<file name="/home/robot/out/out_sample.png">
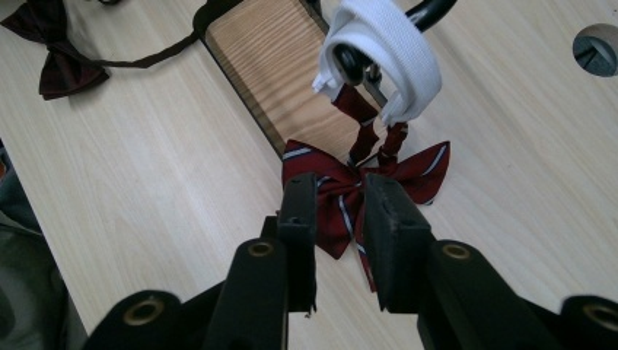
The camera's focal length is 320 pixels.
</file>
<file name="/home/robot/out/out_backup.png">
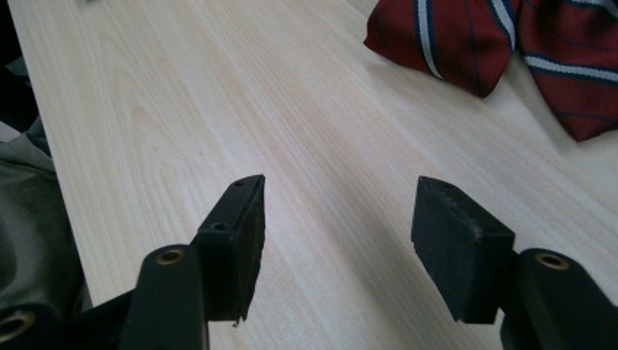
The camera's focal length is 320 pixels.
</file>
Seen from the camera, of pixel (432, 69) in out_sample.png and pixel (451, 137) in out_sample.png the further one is pixel (451, 137) in out_sample.png.
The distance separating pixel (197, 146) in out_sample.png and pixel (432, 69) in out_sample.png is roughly 24.5 centimeters.
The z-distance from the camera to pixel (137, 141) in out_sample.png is 30.2 centimeters.
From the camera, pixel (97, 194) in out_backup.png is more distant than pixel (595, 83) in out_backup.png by 7.1 centimeters.
